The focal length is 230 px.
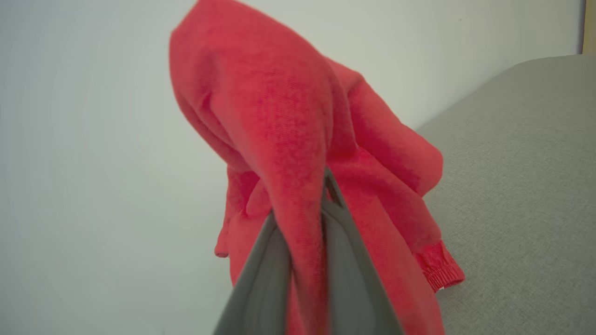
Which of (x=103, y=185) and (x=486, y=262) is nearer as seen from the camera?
(x=486, y=262)

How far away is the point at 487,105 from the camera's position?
1.367 ft

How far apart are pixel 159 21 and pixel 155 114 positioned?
14.7 cm

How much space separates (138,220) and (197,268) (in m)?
0.184

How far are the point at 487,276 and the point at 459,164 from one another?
0.173 meters

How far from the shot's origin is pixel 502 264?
207 millimetres

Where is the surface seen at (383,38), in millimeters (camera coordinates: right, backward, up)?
(186, -492, 276)

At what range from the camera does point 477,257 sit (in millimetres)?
221

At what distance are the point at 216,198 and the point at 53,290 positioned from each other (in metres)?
0.375

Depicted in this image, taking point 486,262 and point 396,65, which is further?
point 396,65

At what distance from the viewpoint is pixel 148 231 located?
468 mm

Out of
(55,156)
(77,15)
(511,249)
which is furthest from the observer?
(55,156)

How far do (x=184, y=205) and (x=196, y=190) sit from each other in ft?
0.138

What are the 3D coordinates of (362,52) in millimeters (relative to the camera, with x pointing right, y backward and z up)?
(137, -487, 243)

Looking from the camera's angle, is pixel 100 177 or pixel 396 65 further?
pixel 396 65

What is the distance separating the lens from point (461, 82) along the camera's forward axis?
61.1 cm

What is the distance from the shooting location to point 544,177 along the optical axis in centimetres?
25.5

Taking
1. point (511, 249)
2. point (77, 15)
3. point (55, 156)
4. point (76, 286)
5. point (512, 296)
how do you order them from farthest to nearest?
point (76, 286), point (55, 156), point (77, 15), point (511, 249), point (512, 296)

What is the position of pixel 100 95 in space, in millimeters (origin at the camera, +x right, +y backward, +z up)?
(-310, -350, 111)

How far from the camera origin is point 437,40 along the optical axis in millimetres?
544

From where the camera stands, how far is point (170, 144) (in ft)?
1.387

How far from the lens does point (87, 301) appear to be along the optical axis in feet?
1.541

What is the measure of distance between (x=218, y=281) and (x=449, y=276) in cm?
54.3
